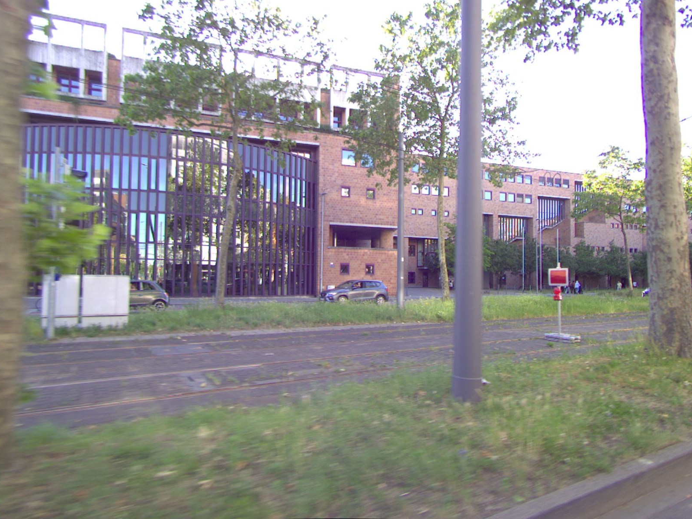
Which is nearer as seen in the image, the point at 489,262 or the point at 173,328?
the point at 173,328

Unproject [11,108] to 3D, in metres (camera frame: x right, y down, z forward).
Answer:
(-1.91, -0.83, 2.41)

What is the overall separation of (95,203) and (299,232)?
109 feet

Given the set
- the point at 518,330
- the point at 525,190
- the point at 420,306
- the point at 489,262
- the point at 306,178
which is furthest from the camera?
the point at 525,190

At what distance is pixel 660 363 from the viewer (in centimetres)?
614

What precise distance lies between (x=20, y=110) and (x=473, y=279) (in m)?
4.08

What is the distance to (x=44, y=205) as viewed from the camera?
2815 millimetres

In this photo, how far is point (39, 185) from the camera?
319cm

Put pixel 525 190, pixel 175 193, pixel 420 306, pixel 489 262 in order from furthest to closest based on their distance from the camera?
pixel 525 190 > pixel 489 262 > pixel 175 193 > pixel 420 306

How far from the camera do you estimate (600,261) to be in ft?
208

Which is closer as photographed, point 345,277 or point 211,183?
point 211,183

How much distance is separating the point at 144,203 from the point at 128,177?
1967mm

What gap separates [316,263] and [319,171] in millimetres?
7797

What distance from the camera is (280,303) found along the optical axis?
15.6 m

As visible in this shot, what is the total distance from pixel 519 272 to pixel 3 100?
84006 millimetres

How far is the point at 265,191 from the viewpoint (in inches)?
1337

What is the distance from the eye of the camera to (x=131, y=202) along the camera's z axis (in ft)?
97.3

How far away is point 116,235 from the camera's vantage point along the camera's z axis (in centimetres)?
2927

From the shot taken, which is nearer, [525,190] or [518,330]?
[518,330]

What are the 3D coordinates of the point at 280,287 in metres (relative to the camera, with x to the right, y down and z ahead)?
(-5.36, 2.24, 34.77)

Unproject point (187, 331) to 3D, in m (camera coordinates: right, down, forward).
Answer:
(-4.16, 1.83, 11.13)

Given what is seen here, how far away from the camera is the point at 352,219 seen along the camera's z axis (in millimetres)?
38188

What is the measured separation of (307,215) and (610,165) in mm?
23682
